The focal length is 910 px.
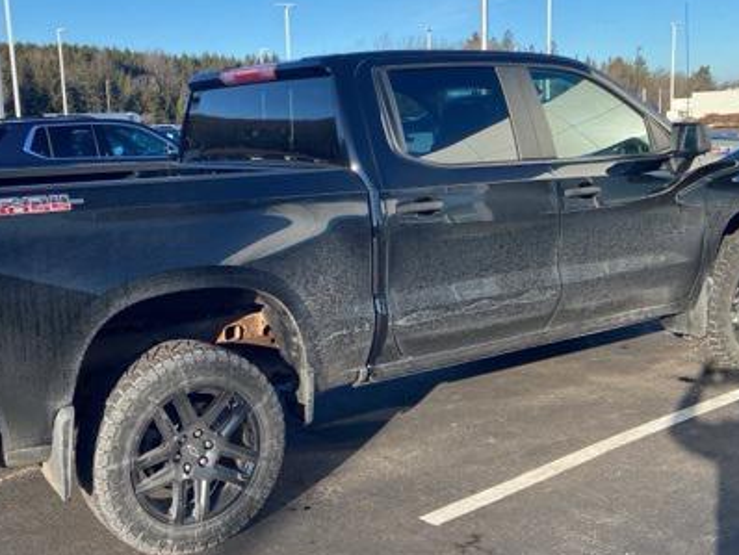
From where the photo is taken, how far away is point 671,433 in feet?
15.9

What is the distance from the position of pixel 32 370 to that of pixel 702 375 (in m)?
4.21

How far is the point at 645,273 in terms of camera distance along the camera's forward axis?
16.9 ft

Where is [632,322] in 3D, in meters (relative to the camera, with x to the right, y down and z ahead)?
(1.47, 0.25, 5.22)

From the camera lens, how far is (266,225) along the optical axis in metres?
3.66

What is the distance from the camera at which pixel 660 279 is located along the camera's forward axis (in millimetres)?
5255

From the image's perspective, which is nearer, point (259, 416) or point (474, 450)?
point (259, 416)

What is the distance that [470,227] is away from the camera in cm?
425

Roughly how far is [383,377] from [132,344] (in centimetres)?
115

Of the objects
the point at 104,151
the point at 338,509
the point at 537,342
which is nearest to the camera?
the point at 338,509

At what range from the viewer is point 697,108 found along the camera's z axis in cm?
7333

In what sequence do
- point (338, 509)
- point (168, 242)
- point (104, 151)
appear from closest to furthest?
point (168, 242), point (338, 509), point (104, 151)

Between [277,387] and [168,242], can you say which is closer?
[168,242]

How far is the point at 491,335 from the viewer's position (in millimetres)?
4484

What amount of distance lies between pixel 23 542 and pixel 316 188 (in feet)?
6.27

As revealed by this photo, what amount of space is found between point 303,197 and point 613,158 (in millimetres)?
1982

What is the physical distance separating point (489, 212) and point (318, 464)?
4.91ft

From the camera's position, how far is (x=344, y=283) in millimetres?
3887

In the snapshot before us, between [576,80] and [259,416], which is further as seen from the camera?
[576,80]

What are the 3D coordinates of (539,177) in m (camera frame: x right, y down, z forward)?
(0.84, -0.50, 4.55)

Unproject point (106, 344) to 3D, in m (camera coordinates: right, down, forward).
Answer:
(-1.07, 0.27, 3.68)

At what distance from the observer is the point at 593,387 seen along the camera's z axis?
5650 millimetres

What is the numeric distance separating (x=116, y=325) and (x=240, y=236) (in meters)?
0.62
